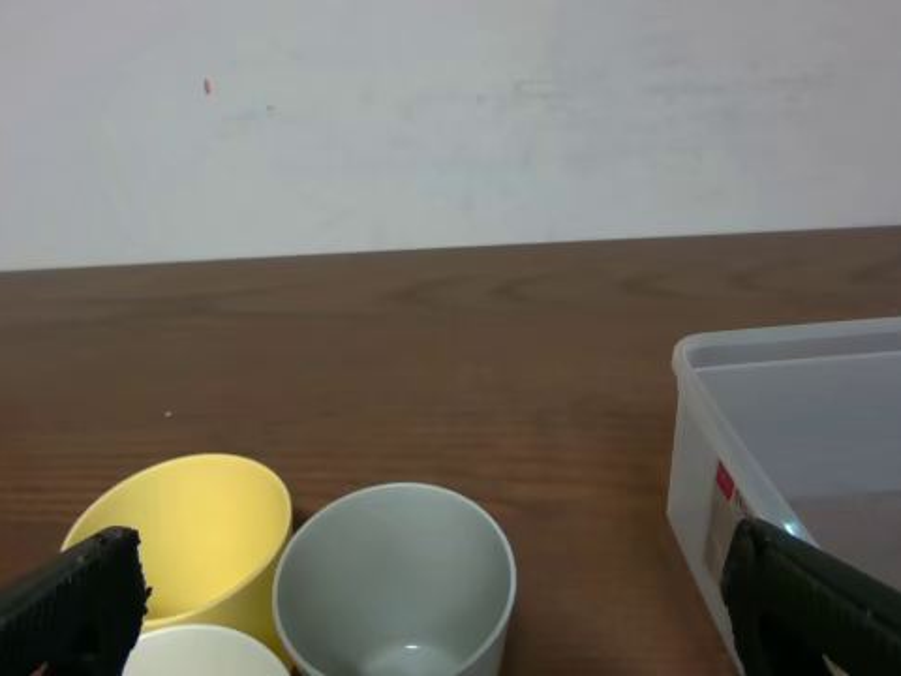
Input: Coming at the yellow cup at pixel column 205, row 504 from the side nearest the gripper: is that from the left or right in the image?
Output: Right
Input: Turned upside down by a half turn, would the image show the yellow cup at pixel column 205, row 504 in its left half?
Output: No
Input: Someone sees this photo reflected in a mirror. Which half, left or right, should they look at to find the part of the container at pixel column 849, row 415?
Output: Left
